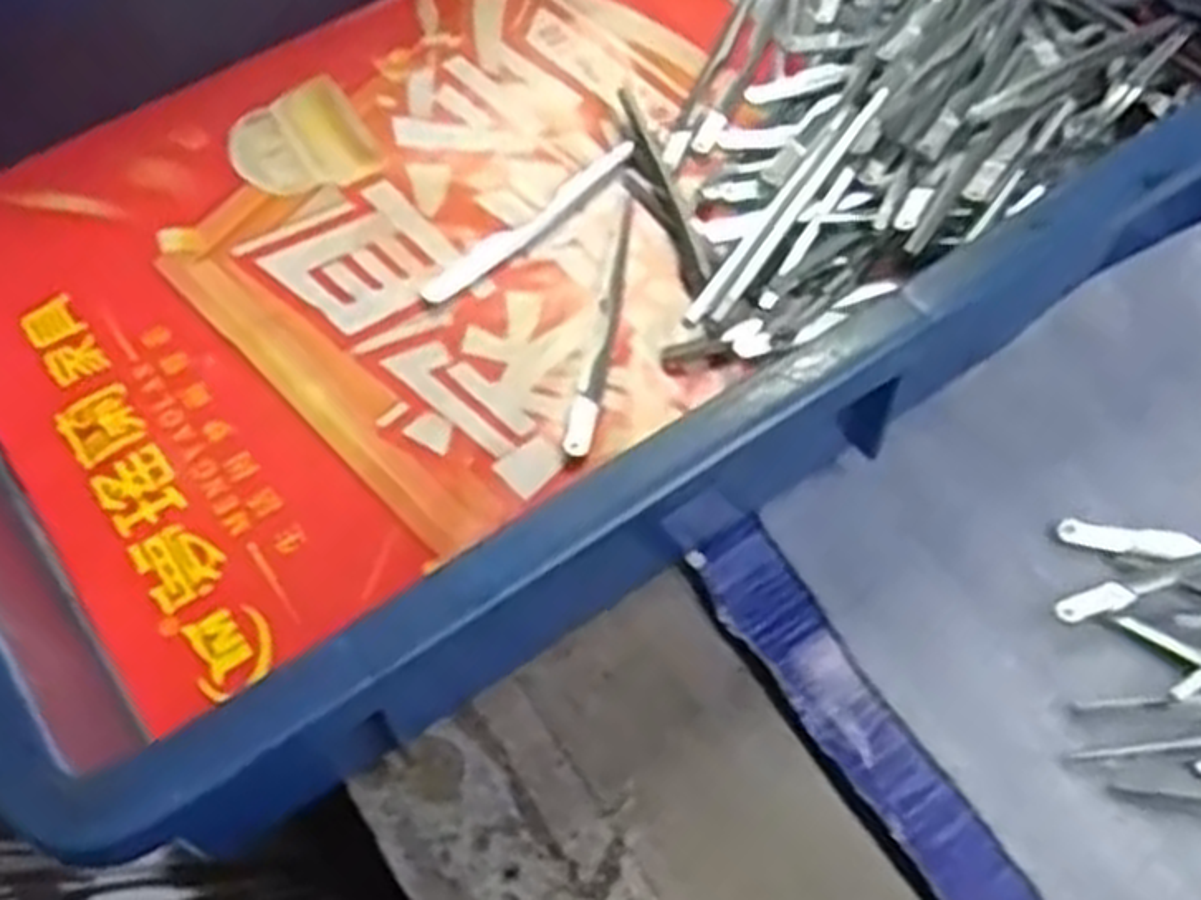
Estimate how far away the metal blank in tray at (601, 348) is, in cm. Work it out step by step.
Opposite edges: (633, 202), (565, 458)
Actual size ≈ 8.0 cm
Size in pixels = sqrt((633 - 565)^2 + (458 - 202)^2) = 265 px
Focal length ≈ 1250 px
Distance = focal length * actual size / size in pixels = 1250 * 8.0 / 265 = 37.7 cm
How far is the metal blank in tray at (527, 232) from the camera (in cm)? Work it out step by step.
Opposite edges: (423, 302), (633, 153)
Actual size ≈ 8.2 cm
Size in pixels = sqrt((633 - 423)^2 + (302 - 153)^2) = 257 px
Distance = focal length * actual size / size in pixels = 1250 * 8.2 / 257 = 39.9 cm
